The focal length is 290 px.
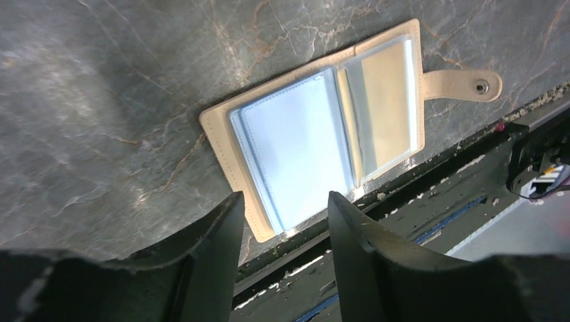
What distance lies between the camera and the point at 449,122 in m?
0.256

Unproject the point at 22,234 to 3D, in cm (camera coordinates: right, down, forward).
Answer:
(-12.7, 3.4, 13.7)

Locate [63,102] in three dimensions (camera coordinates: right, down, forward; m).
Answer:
(-0.098, -0.026, 0.125)

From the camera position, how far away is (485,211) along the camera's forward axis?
351 millimetres

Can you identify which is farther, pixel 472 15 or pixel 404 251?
pixel 472 15

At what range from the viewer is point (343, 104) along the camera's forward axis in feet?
0.607

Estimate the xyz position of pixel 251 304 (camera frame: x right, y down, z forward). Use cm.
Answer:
(-3.0, 11.1, 22.6)

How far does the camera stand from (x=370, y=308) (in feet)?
0.239

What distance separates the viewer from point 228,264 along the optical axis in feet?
0.349

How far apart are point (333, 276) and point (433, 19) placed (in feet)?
0.726

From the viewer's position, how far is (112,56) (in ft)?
0.415

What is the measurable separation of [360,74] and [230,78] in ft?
0.267

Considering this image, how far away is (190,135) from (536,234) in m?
0.579

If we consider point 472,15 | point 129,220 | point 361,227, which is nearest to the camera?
point 361,227

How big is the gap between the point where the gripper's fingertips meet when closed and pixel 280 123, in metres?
0.045

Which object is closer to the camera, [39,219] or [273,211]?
[39,219]

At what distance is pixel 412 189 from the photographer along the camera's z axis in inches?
11.08

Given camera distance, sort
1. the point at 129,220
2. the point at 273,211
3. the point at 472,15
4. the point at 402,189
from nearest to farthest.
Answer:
the point at 129,220
the point at 273,211
the point at 472,15
the point at 402,189

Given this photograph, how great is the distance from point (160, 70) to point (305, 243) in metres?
0.173

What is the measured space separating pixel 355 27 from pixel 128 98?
0.134m

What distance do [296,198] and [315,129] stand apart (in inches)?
1.92

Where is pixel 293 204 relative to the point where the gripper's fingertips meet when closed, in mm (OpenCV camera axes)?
(4, 10, 49)

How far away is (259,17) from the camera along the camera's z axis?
0.487 feet

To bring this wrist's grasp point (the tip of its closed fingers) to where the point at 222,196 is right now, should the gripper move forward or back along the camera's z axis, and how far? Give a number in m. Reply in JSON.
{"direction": "forward", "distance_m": 0.030}

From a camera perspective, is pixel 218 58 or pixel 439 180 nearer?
pixel 218 58

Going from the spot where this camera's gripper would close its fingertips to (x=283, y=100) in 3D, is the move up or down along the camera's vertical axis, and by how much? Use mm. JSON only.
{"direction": "up", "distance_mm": 53}

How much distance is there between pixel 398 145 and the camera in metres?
0.225
